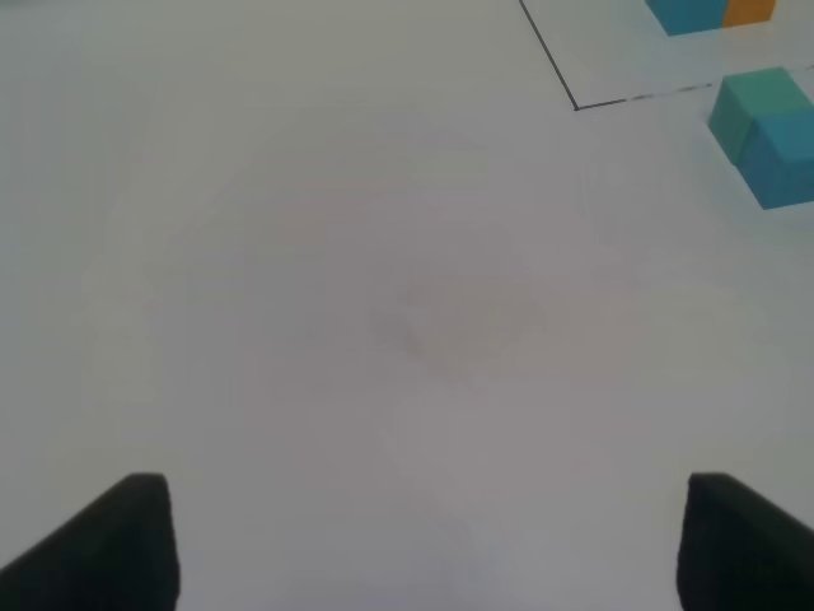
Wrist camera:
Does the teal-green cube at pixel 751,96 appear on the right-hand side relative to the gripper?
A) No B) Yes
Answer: B
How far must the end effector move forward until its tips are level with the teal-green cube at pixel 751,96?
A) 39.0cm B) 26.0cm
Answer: A
